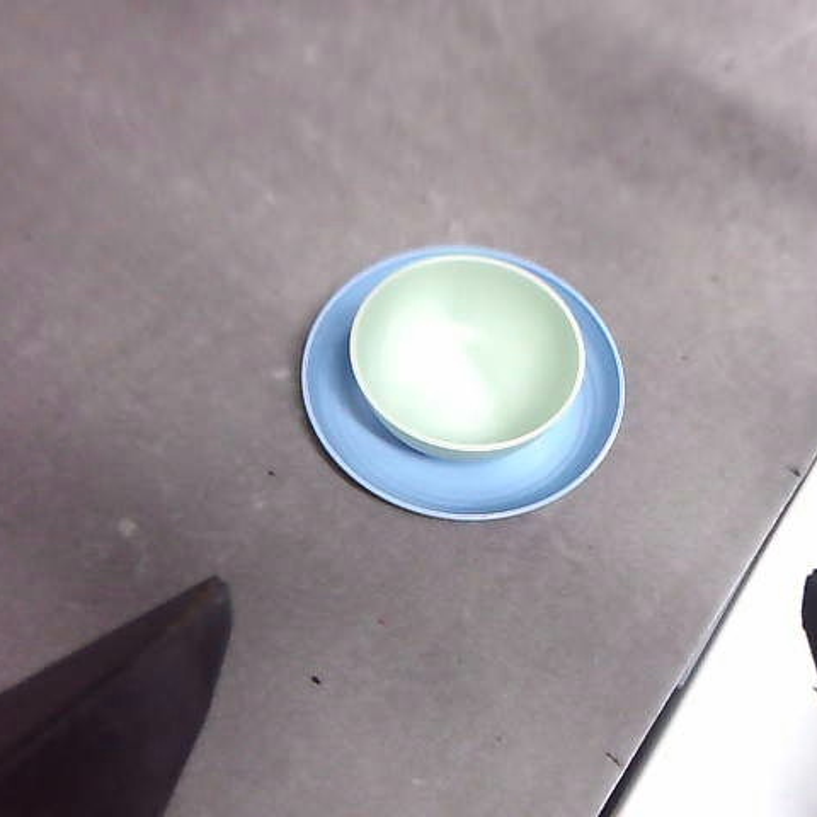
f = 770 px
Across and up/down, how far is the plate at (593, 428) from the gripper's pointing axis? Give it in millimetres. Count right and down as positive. (45, 111)
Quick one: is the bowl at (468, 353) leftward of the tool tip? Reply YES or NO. YES
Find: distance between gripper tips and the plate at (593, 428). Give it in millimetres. 369
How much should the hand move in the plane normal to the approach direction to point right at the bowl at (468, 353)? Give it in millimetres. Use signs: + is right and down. (-35, 71)
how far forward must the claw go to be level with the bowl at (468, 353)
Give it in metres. 0.380
